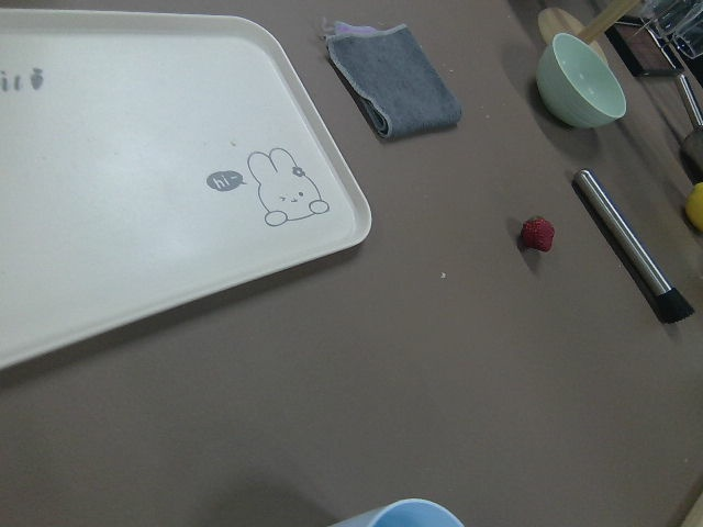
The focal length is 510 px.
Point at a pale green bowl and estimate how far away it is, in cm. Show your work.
Location: (575, 101)
Opposite edges: (543, 52), (612, 121)
Span in the image = sqrt((612 - 543)^2 + (121 - 52)^2) = 98 px
Actual span ≈ 12.1 cm
Distance = focal length * actual span / span in the image = 510 * 12.1 / 98 = 63.0 cm
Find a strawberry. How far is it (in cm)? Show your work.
Location: (538, 231)
Opposite edges: (522, 228), (552, 237)
Span in the image = sqrt((552 - 522)^2 + (237 - 228)^2) = 31 px
Actual span ≈ 3.0 cm
Distance = focal length * actual span / span in the image = 510 * 3.0 / 31 = 49.4 cm
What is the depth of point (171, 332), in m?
0.305
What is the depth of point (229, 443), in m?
0.295
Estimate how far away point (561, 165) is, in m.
0.631
